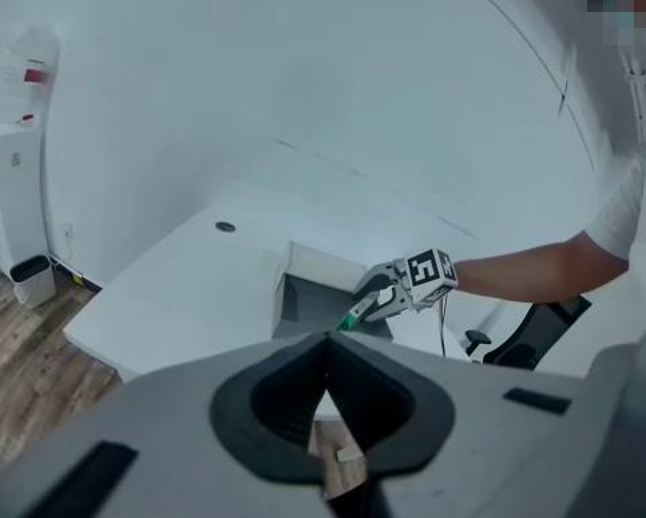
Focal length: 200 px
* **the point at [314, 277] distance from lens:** 0.451 meters
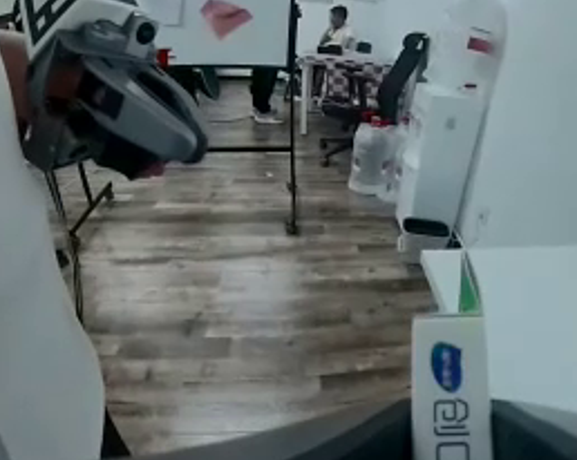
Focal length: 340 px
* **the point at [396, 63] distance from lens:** 2.346 meters
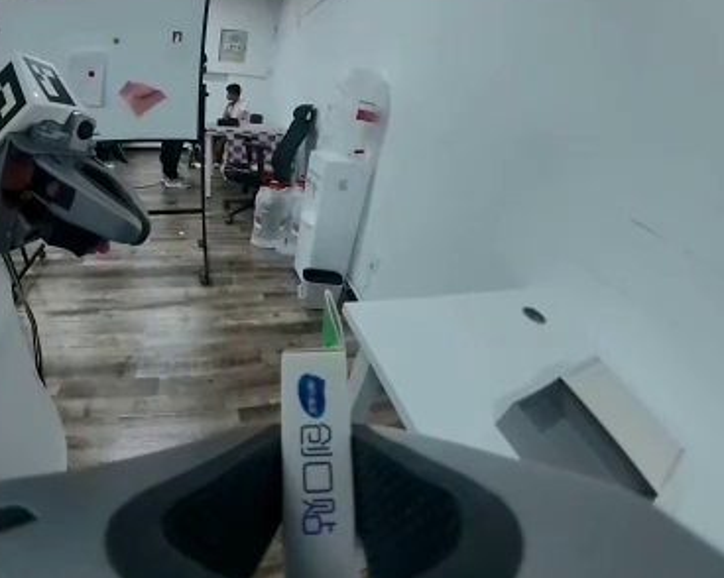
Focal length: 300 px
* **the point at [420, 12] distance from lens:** 1.062 meters
